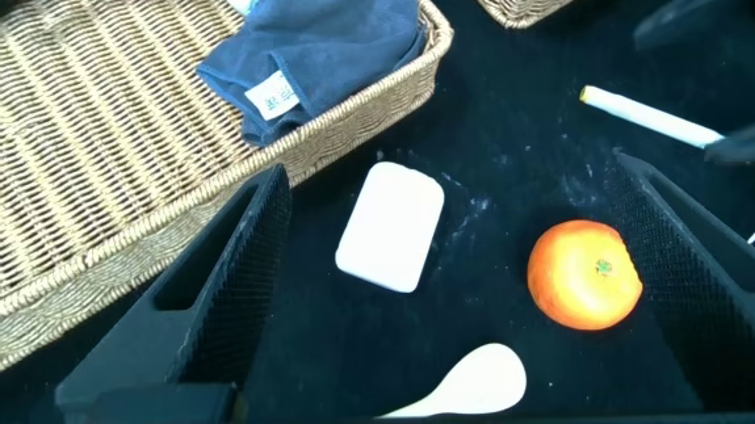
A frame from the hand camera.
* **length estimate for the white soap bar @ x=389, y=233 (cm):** 8.5
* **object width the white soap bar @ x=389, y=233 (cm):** 5.9
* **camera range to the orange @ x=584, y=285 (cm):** 27.0
